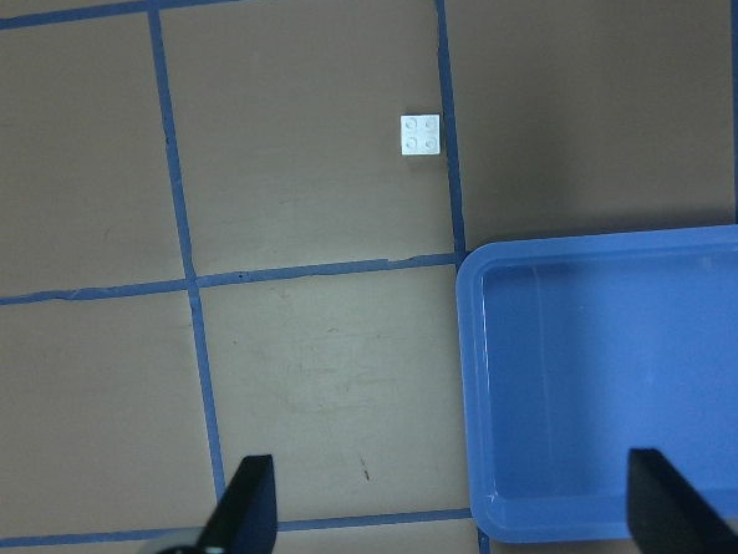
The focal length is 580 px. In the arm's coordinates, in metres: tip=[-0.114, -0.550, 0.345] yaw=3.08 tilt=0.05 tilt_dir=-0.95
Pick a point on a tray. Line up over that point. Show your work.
Tray: pixel (610, 342)
Spot straight below the gripper: (430, 291)
Offset right in the image ≈ 0.157 m
Offset up in the image ≈ -0.047 m
Image right, in the arm's axes = (cos(yaw), sin(yaw)) = (cos(3.08), sin(3.08)) = (-0.998, 0.062)
Image up, in the arm's axes = (-sin(yaw), cos(yaw)) = (-0.062, -0.998)
Move = offset right × image right + offset up × image up = 0.157 × (-0.998, 0.062) + (-0.047) × (-0.062, -0.998) = (-0.154, 0.057) m
New position = tip + move = (-0.114, -0.550) + (-0.154, 0.057) = (-0.268, -0.493) m
Length of the move = √((-0.154)² + 0.057²) = 0.164 m
Already lined up (within 0.02 m)? 0.164 ≥ 0.02, so no
